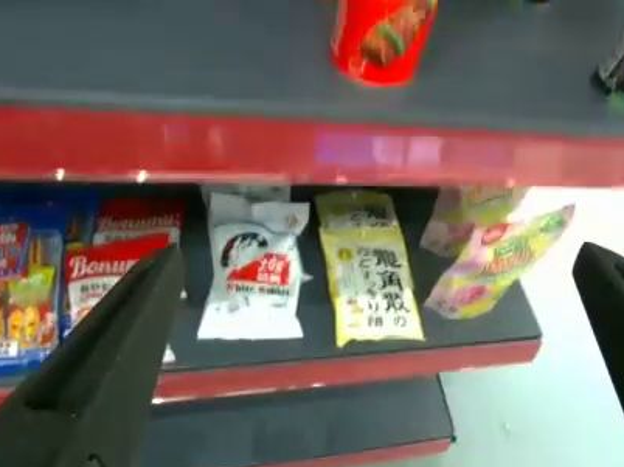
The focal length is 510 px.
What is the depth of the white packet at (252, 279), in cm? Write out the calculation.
Physical span ≈ 19.6 cm
Opposite edges: (249, 338), (256, 203)
Span in the image = √((256 - 249)² + (338 - 203)²) = 135 px
Depth = focal length × physical span / span in the image = 510 × 19.6 / 135 = 74.0 cm
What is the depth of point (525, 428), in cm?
131.8
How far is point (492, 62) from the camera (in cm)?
41.3
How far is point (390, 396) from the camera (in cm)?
120.8
